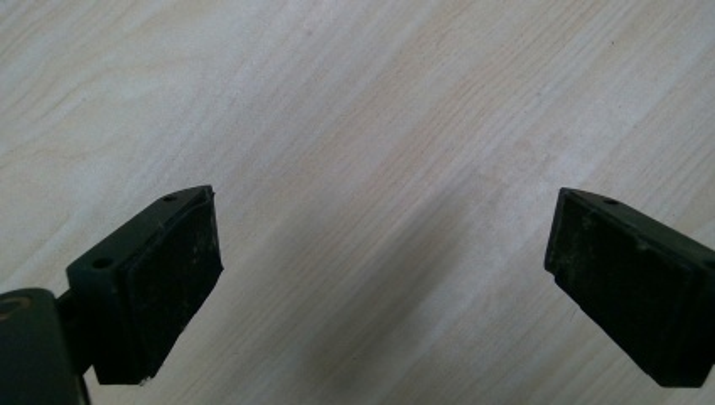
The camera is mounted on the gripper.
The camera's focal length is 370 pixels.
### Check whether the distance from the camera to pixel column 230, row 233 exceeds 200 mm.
Nope.

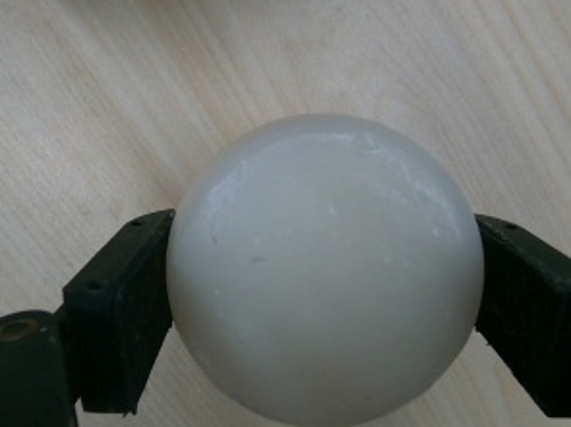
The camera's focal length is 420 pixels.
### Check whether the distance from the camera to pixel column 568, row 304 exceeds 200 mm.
Nope.

